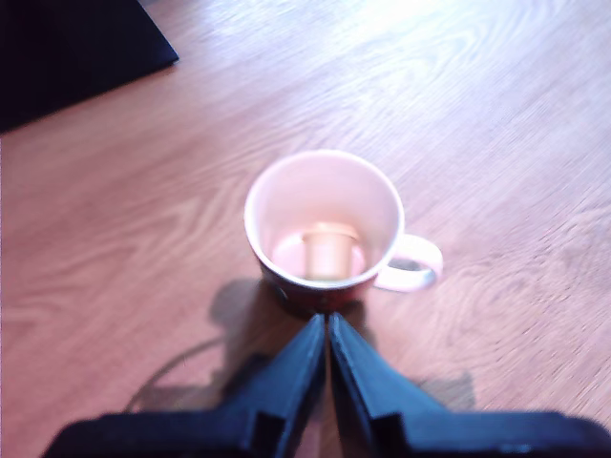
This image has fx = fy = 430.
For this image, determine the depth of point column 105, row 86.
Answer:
Roughly 36.2 cm.
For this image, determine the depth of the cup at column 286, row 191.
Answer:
Roughly 25.5 cm.
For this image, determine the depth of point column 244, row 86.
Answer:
Roughly 37.5 cm.
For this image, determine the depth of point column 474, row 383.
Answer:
Roughly 26.2 cm.
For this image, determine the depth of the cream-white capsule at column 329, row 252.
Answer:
Roughly 27.7 cm.
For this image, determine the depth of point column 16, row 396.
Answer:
Roughly 25.0 cm.
